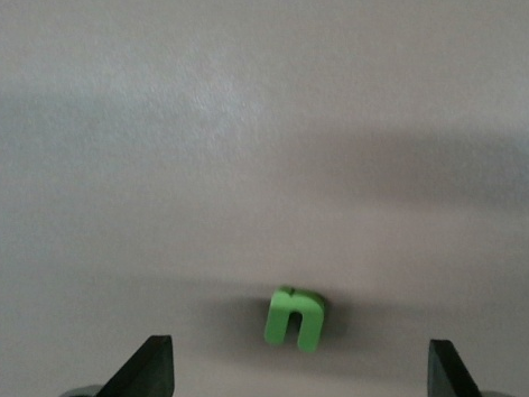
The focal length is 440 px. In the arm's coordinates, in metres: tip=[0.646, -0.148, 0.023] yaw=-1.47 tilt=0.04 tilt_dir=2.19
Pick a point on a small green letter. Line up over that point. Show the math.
Small green letter: at (288, 299)
Going straight down, the gripper lands at: (306, 335)
Offset right in the image ≈ -0.007 m
Offset up in the image ≈ 0.016 m
Image right, in the arm's axes = (cos(yaw), sin(yaw)) = (cos(-1.47), sin(-1.47)) = (0.101, -0.995)
Image up, in the arm's axes = (-sin(yaw), cos(yaw)) = (0.995, 0.101)
Move = offset right · image right + offset up · image up = -0.007 · (0.101, -0.995) + 0.016 · (0.995, 0.101) = (0.015, 0.009) m
Target = tip + move = (0.646, -0.148) + (0.015, 0.009) = (0.661, -0.139) m
Distance to move = √(0.015² + 0.009²) = 0.017 m
Lined up already (within 0.02 m)? 0.017 < 0.02, so yes
